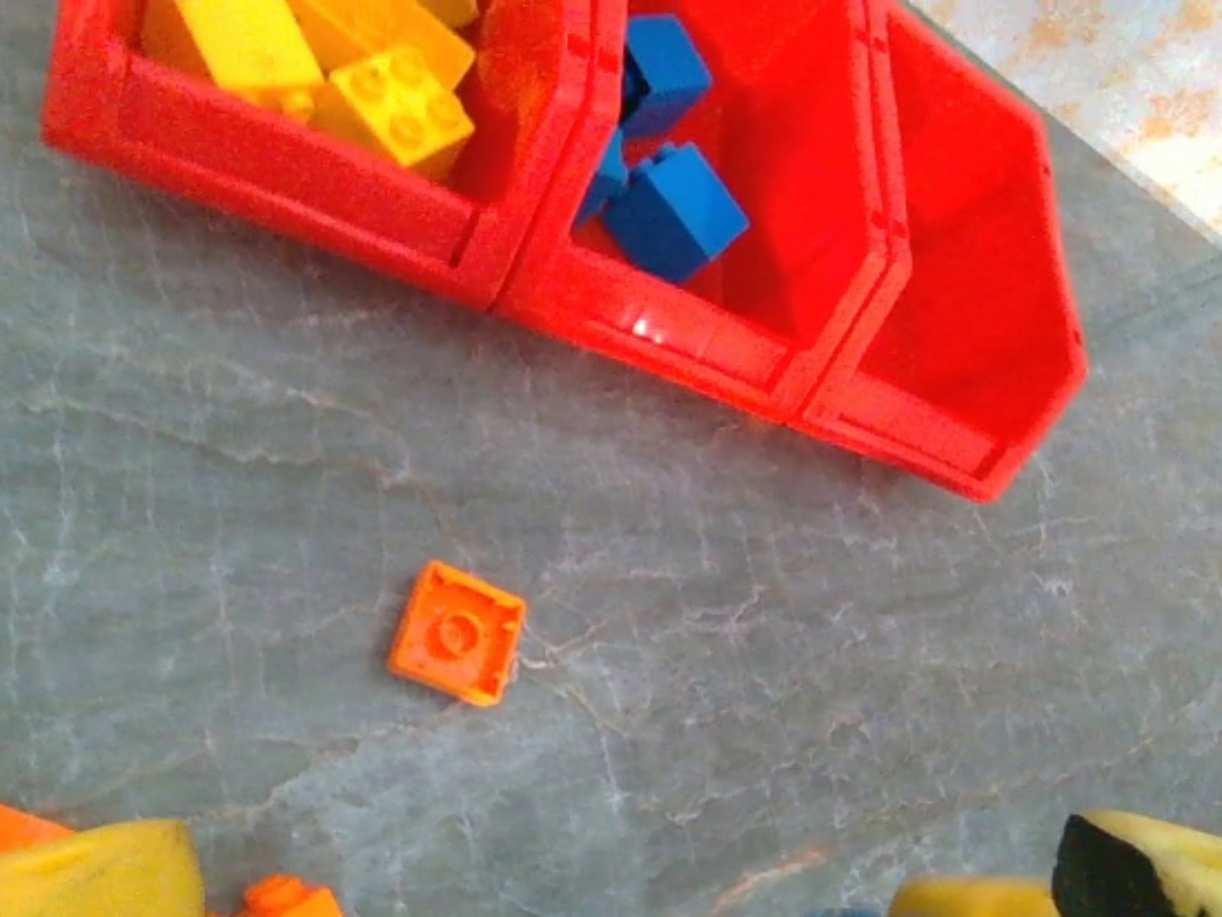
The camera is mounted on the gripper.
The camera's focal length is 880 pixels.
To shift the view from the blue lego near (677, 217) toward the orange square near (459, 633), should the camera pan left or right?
left
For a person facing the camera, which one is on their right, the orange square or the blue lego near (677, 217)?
the orange square
